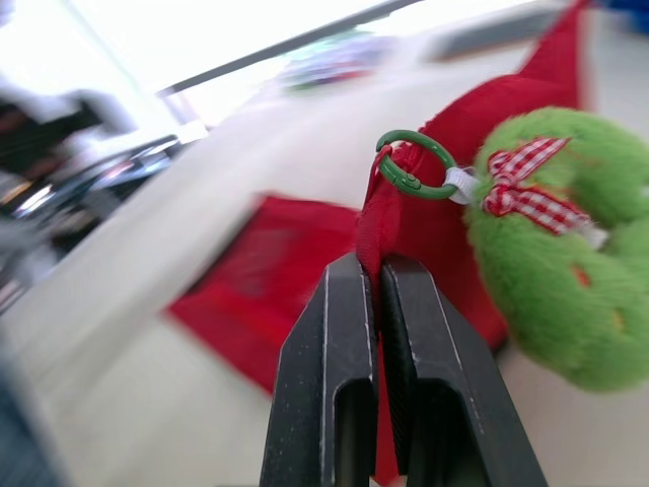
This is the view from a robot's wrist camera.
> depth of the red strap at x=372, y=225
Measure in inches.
Roughly 3.6 in from the viewpoint.
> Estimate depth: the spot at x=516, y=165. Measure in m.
It's about 0.097 m away.
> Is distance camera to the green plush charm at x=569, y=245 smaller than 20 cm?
yes
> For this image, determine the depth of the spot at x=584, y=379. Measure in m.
It's about 0.085 m away.
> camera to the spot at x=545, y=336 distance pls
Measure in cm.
Somewhere near 8.4 cm.
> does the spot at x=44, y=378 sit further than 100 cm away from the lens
no
